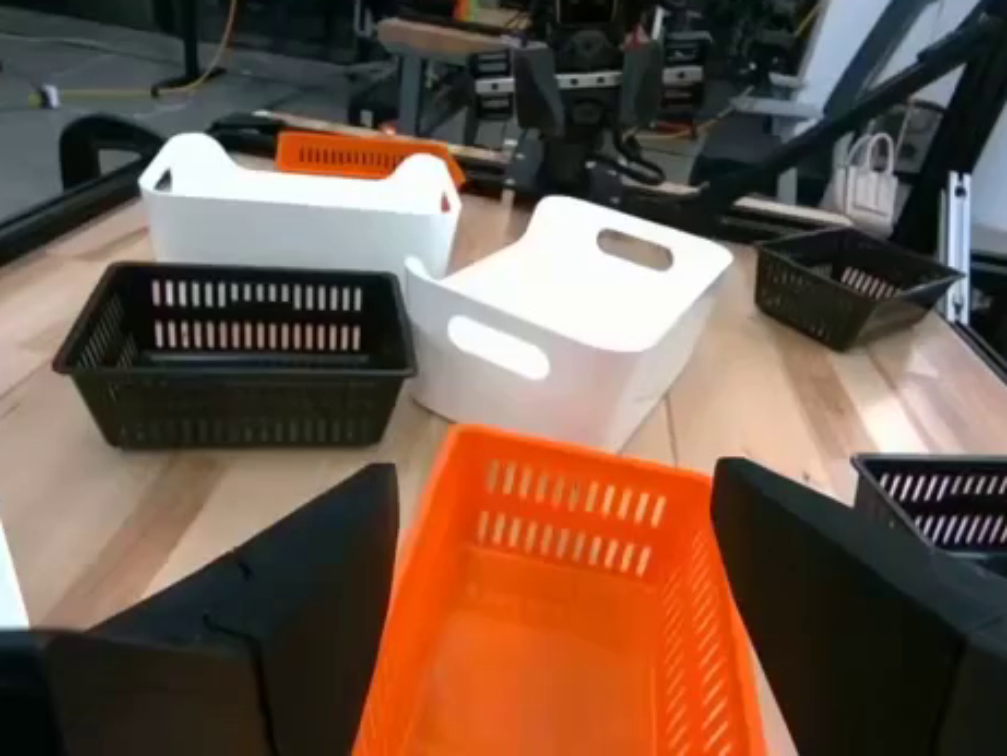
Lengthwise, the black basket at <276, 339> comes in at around 15.9 cm.
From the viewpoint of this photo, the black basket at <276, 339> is 41.0 cm away.
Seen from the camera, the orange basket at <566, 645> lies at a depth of 28.0 cm.
